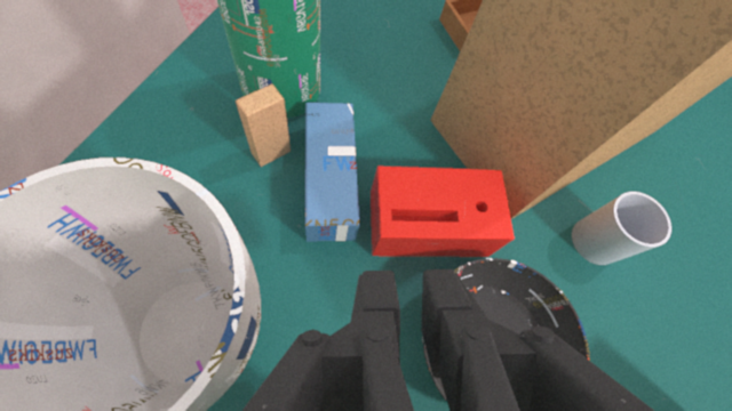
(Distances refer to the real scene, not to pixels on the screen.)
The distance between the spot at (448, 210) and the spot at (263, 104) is 11.4 cm.
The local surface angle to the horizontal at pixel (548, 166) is 90 degrees.
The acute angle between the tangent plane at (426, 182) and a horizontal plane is 0 degrees.
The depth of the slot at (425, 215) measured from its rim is 1.1 cm.
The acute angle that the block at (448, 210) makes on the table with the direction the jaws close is 1 degree.
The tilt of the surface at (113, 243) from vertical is 7 degrees.
